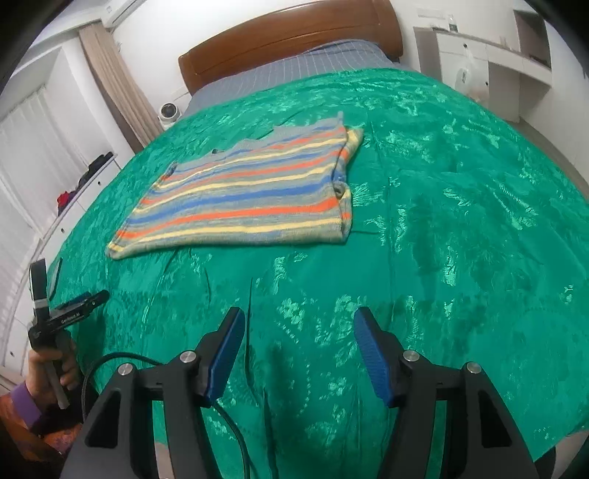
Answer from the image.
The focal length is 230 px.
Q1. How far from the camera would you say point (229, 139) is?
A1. about 44.5 cm

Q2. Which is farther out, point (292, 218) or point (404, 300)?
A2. point (292, 218)

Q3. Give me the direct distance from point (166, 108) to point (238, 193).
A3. about 227.3 cm

